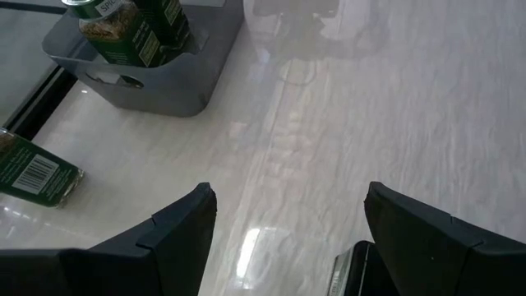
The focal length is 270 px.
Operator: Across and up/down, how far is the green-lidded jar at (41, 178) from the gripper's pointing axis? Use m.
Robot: 0.198 m left; 0.041 m down.
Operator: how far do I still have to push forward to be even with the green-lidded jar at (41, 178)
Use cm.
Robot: 10.2 cm.
